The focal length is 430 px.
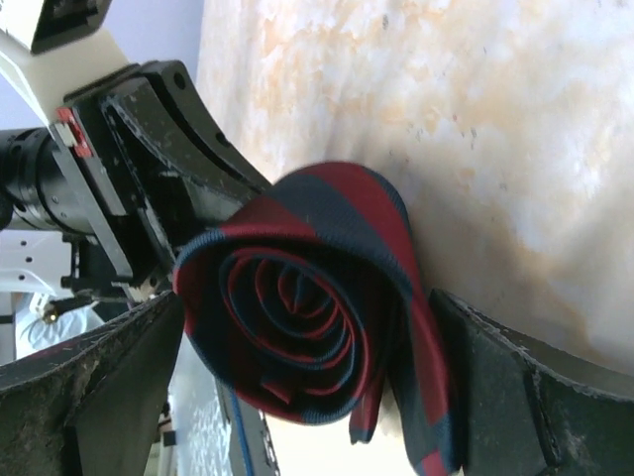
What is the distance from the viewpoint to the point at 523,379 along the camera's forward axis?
8.4 centimetres

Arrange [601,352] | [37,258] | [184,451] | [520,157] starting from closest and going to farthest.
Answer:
1. [601,352]
2. [520,157]
3. [37,258]
4. [184,451]

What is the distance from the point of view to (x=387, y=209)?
0.14 m

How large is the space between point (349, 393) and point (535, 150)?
102 mm

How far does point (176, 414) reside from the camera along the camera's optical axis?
2.626ft

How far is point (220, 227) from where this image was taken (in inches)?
5.25

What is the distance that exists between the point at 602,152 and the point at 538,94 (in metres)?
0.03

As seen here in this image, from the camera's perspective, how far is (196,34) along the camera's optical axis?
0.65 meters

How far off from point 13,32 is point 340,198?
0.434 ft

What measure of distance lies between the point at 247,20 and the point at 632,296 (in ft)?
1.25

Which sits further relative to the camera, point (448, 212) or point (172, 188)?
point (172, 188)

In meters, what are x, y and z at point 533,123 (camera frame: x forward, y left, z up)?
(0.118, -0.060, 0.032)

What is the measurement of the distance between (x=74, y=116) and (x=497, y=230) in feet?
0.51

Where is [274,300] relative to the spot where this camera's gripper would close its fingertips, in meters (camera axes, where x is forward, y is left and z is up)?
(0.024, 0.013, -0.004)

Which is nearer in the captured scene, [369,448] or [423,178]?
[423,178]

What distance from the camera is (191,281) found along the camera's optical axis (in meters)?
0.15

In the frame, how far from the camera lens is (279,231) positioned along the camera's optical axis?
0.12 m

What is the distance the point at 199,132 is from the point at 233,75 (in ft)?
0.86

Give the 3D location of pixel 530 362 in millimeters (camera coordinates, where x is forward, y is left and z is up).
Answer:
(85, -43, -25)

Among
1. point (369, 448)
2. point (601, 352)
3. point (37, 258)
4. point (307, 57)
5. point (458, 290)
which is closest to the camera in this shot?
point (601, 352)

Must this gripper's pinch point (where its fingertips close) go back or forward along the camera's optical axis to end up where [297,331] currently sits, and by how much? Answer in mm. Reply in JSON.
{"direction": "forward", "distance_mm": 23}

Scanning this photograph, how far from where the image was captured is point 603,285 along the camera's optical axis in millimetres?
101

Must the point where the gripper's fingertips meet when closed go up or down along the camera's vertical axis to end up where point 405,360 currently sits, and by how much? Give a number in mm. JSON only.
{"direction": "down", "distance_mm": 22}

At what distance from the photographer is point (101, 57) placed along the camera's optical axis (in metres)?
0.18

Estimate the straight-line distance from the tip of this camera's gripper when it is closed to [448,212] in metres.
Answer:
0.06

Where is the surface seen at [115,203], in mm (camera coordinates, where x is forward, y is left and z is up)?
(184, 87, 15)

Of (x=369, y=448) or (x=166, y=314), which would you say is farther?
(x=369, y=448)
